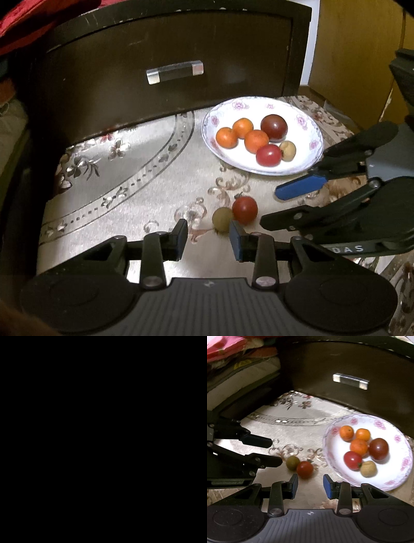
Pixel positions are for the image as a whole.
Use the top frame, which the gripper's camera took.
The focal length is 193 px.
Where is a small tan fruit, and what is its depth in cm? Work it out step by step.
Pixel: (287, 150)
Edges: (286, 140), (290, 161)
Size in the image = sqrt((290 - 286)^2 + (161 - 140)^2) = 21 px
True size ≈ 2.8 cm
Distance from the camera = focal length * true size / size in the image = 193 * 2.8 / 21 = 25.7 cm
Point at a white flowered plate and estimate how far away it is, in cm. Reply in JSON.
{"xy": [314, 129], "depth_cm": 25.8}
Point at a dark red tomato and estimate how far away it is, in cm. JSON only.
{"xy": [274, 126], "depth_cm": 25.4}
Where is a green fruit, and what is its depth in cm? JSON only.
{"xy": [222, 216], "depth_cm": 19.5}
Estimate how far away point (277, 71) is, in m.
0.322
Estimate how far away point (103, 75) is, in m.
0.235
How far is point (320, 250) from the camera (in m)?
0.076
